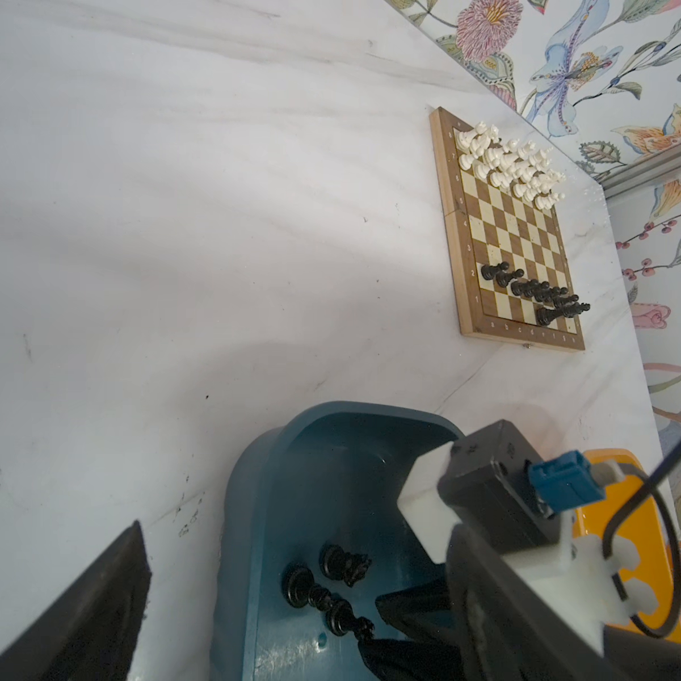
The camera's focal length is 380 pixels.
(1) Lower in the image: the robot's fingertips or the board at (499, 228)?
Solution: the robot's fingertips
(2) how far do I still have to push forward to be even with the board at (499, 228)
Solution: 37.0 cm
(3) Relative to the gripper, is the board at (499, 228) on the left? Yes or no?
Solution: no
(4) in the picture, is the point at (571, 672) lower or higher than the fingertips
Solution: lower
